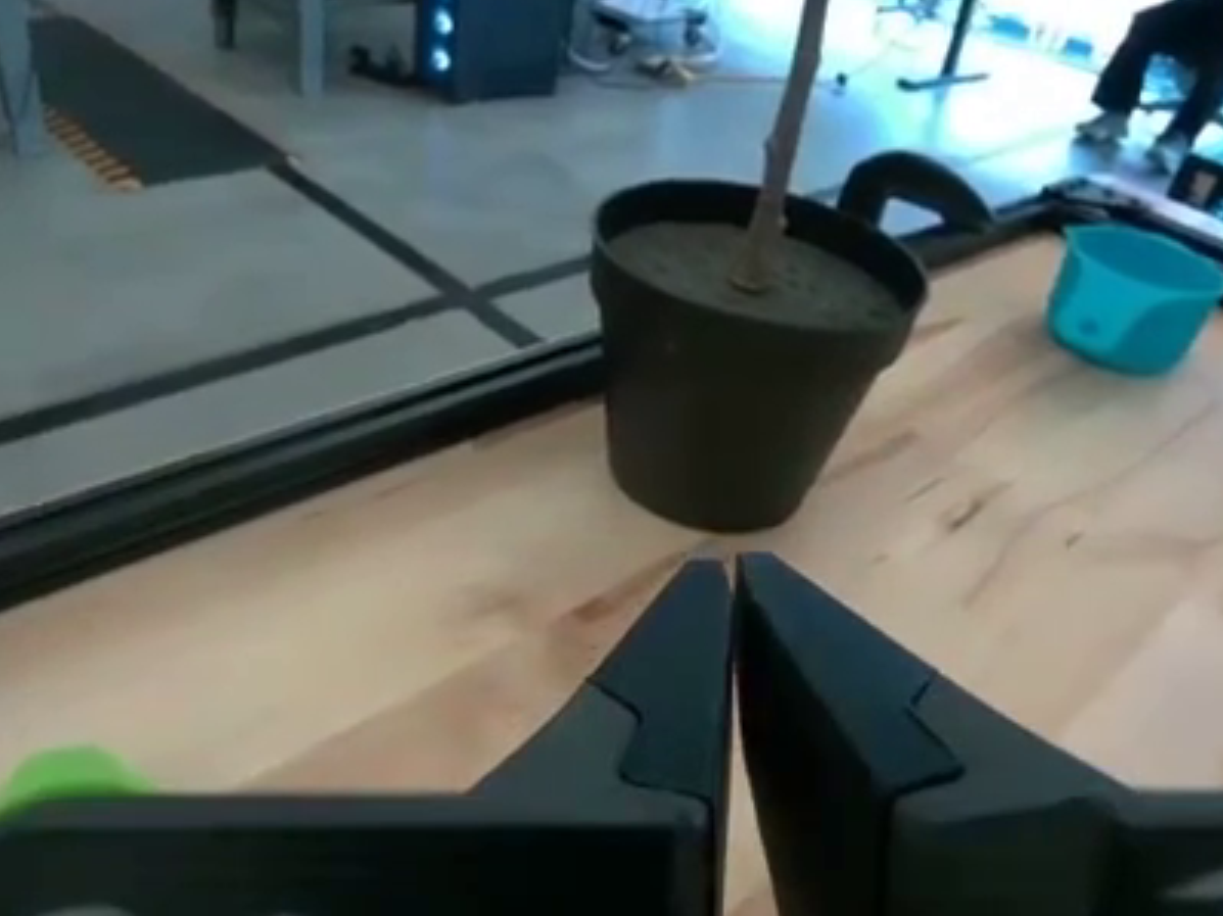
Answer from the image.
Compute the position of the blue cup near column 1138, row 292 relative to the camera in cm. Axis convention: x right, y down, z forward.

(26.0, -7.0, 50.9)

